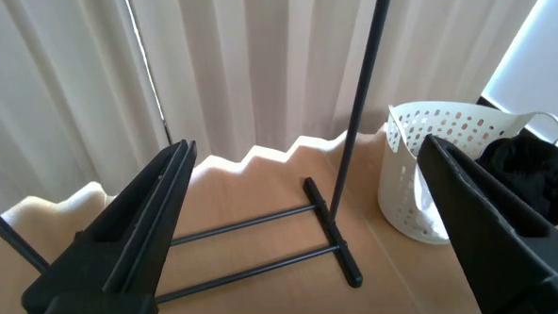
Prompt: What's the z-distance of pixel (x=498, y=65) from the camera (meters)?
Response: 1.319 meters

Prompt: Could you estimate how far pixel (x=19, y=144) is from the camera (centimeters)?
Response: 86.8 centimeters

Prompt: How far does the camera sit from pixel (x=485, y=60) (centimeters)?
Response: 128.0 centimeters

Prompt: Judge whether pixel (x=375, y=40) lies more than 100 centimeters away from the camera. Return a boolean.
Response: False

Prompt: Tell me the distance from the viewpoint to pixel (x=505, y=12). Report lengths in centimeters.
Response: 113.5 centimeters

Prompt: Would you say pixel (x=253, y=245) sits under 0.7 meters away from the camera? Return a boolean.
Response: False

